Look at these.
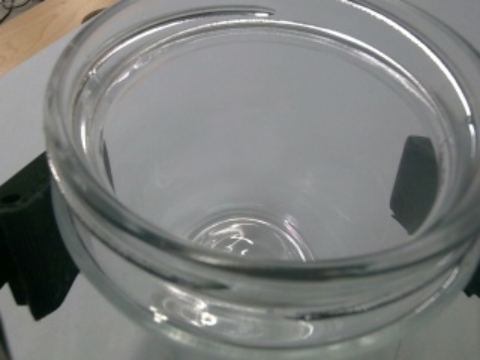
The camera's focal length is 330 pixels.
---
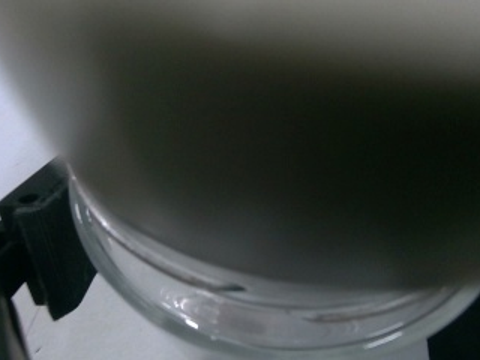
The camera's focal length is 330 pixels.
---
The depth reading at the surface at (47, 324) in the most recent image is 6.5 inches.
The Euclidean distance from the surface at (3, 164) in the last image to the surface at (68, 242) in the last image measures 7.0 inches.
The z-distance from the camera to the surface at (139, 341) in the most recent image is 6.4 inches.
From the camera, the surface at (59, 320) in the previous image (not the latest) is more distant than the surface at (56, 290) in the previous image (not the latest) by 2.7 inches.
